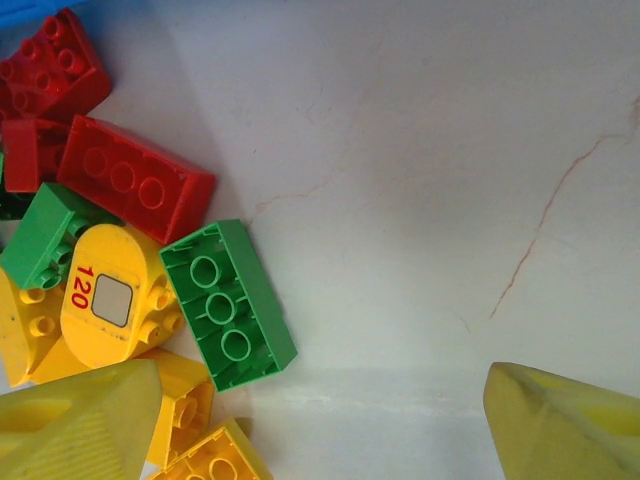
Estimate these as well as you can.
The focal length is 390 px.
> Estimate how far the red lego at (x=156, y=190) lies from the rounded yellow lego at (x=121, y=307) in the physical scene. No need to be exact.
Approximately 5cm.
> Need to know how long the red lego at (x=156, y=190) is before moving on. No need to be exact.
It measures roughly 7cm.
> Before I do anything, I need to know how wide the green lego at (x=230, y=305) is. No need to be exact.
Something like 4cm.
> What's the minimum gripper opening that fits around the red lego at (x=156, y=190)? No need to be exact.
Just about 3cm.
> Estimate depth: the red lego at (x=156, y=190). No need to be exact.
I'd say 16cm.
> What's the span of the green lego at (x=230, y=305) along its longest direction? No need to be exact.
around 6cm
